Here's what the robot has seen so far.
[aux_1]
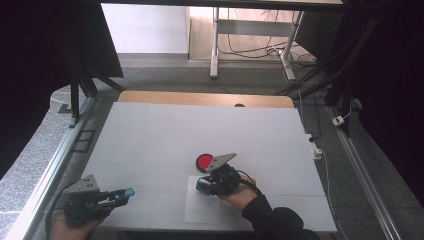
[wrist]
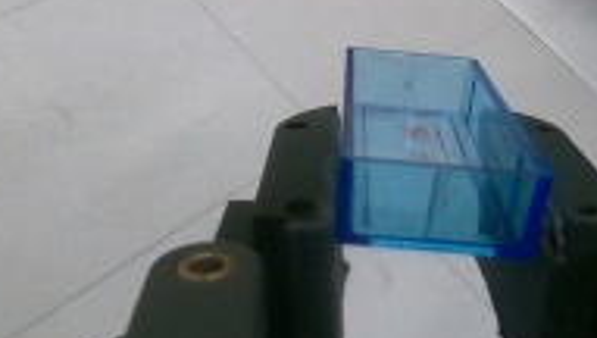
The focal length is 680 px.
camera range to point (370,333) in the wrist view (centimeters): 18.8
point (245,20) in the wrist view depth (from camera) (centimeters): 24.3
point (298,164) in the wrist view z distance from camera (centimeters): 9.7
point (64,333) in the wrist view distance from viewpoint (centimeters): 17.5
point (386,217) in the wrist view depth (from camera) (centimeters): 9.0
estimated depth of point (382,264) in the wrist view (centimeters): 20.0
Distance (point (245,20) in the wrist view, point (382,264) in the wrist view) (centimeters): 10.0
